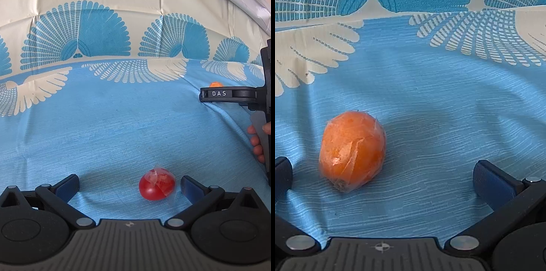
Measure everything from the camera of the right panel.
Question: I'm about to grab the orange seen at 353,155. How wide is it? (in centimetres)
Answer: 3.3 cm.

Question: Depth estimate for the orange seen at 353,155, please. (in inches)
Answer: 5.1 in.

